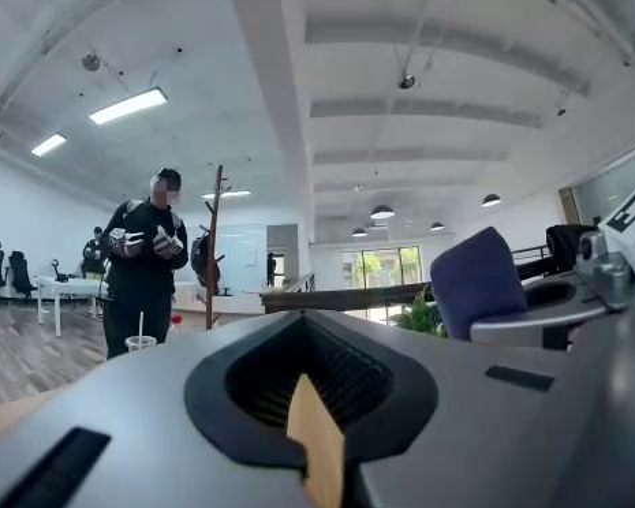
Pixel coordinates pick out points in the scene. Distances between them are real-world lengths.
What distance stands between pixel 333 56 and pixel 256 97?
4.365 ft

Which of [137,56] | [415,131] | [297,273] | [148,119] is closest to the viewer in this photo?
[137,56]

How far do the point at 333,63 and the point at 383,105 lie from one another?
1.246m

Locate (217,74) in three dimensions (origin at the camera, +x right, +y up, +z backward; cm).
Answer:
(-134.4, 238.1, -192.7)

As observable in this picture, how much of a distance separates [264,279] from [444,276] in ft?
16.406

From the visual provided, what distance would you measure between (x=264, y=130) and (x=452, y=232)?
6.430 metres

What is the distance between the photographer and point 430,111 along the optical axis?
281.8 centimetres

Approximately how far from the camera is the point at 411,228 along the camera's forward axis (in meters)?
6.256

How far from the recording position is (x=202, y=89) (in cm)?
212.5

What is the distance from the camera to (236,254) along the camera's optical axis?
497.8cm

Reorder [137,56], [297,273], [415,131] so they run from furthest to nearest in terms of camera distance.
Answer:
[297,273]
[415,131]
[137,56]

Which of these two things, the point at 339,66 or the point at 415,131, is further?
the point at 415,131

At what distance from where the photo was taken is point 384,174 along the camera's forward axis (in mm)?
5149

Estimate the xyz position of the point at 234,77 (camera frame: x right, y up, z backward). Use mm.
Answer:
(-1131, 2380, -2026)

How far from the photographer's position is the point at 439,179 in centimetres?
543.5

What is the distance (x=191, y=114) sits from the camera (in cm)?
257.2

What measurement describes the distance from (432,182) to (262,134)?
489.9cm

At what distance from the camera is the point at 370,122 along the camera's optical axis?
3257 mm

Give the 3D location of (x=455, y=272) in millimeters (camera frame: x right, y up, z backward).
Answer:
(120, -20, -167)

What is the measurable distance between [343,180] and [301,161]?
3.838 m

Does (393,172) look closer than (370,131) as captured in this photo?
No

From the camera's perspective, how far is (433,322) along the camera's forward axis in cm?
50.9

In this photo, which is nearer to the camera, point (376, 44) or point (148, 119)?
point (376, 44)
